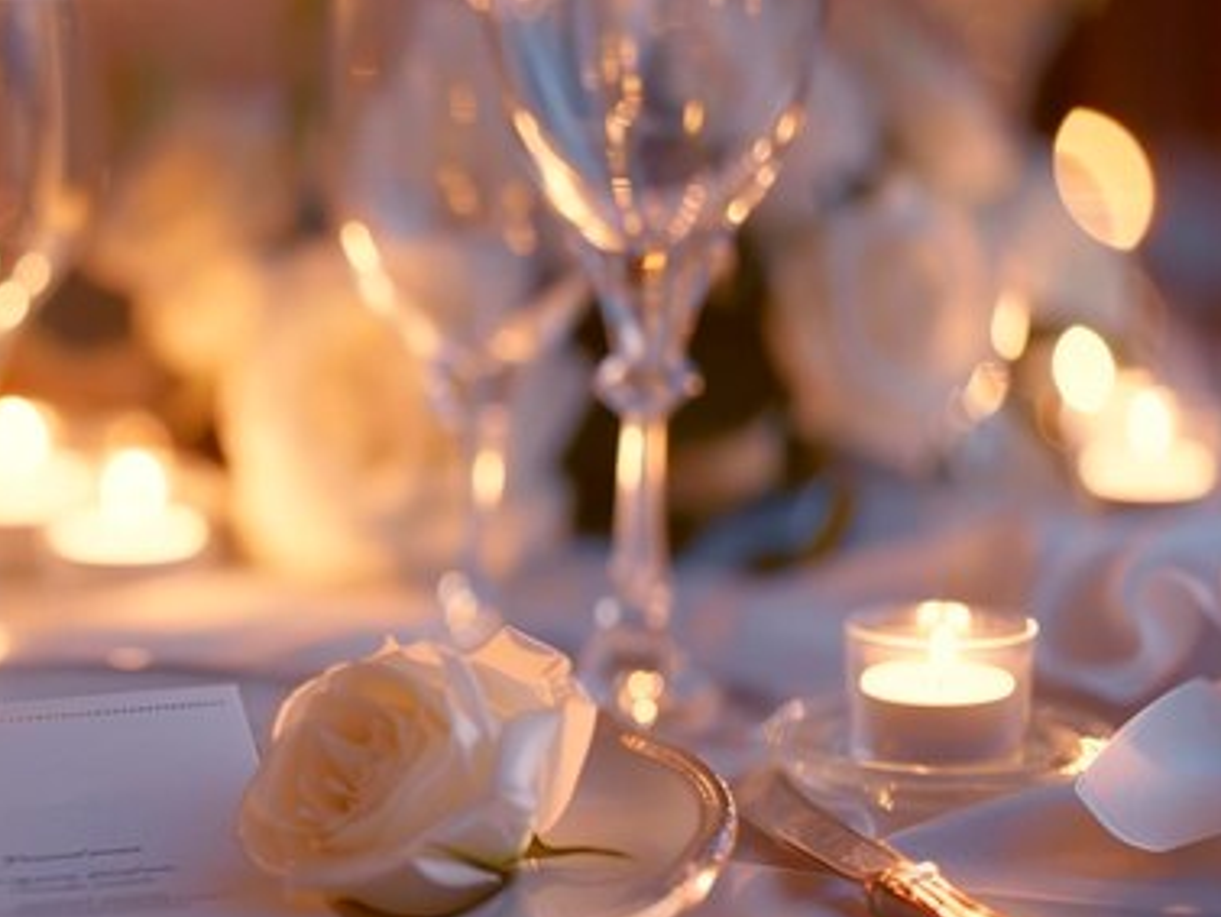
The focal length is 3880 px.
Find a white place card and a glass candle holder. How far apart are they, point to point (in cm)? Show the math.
White place card: pixel (50, 837), depth ≈ 86.7 cm
Glass candle holder: pixel (940, 682), depth ≈ 96.7 cm
Difference in the image plane ≈ 21.8 cm
Depth difference = 96.7 - 86.7 = 10.0 cm
Distance = √(difference in the image plane² + depth difference²) = √(21.8² + 10.0²) = 24.0 cm
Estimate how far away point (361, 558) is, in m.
1.291
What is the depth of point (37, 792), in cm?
88.2
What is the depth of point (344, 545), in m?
1.287
